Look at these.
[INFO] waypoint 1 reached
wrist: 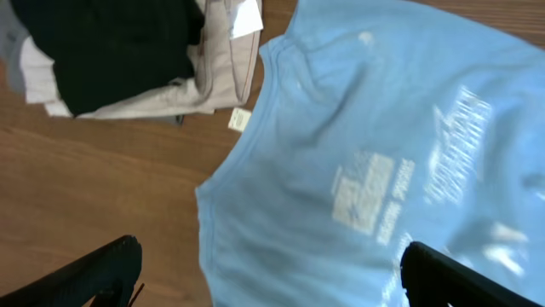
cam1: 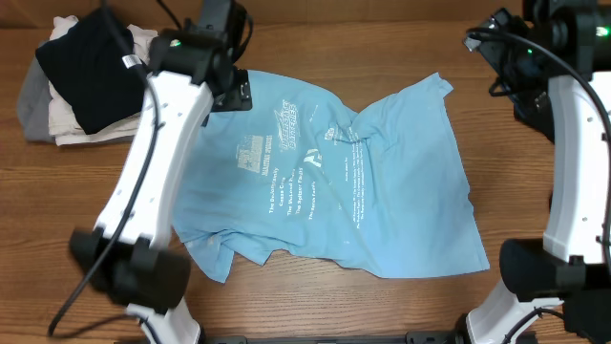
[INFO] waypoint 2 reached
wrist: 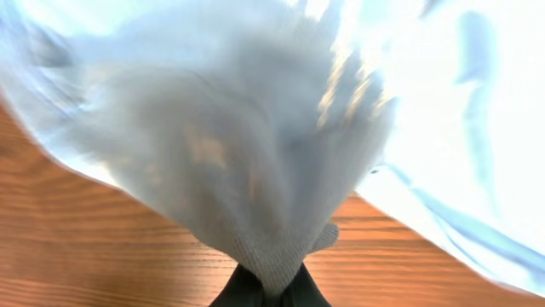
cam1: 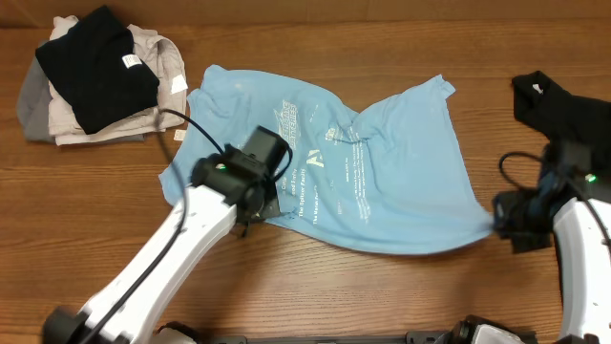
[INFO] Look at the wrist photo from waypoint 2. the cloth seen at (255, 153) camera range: 20.9 centimeters.
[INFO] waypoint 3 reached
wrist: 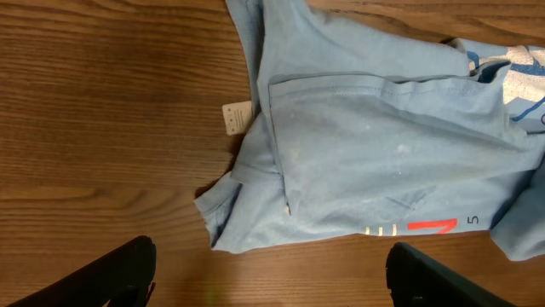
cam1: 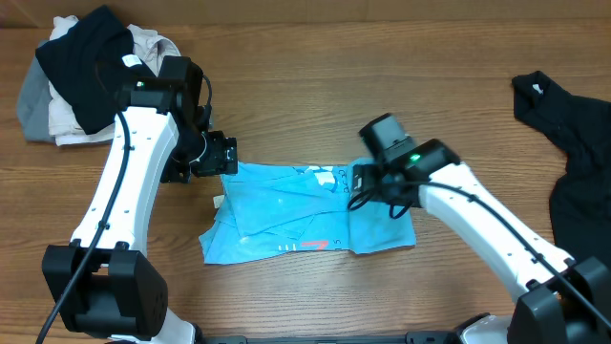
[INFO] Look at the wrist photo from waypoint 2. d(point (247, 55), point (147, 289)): 21.7 centimeters.
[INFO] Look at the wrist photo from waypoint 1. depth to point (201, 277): 35.9 centimeters.
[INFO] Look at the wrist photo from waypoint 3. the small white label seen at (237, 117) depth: 22.6 centimeters.
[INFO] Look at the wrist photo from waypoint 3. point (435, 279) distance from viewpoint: 6.9 centimeters.
